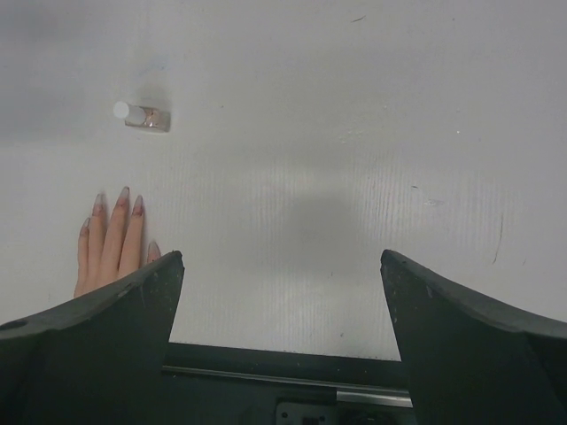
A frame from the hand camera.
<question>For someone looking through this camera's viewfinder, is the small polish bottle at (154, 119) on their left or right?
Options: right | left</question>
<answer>left</answer>
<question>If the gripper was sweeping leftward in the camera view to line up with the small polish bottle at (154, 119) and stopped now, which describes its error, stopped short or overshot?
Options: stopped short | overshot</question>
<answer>stopped short</answer>
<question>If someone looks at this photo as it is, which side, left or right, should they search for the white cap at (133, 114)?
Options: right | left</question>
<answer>left</answer>
